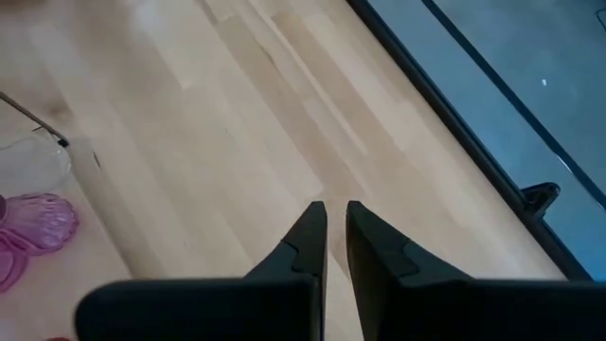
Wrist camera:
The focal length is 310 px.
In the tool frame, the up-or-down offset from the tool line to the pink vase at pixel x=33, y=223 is 8.0 cm down.
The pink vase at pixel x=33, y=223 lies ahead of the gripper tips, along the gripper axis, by 13.3 cm.
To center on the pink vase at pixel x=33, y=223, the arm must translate left.
